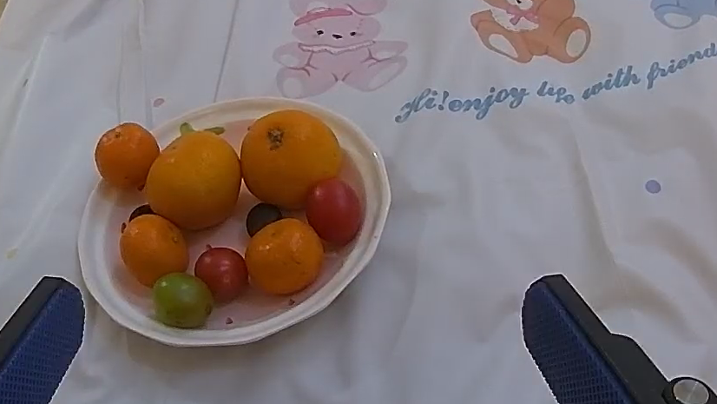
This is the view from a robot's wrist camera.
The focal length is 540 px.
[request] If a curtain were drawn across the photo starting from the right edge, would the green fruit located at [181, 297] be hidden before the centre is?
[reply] No.
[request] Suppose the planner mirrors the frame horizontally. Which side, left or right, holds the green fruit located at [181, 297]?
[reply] Right.
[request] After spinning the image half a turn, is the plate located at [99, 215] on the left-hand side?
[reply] No.
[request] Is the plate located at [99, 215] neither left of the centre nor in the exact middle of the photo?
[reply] No.
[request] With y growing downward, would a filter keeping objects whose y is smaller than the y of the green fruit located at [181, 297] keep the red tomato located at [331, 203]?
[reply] Yes.
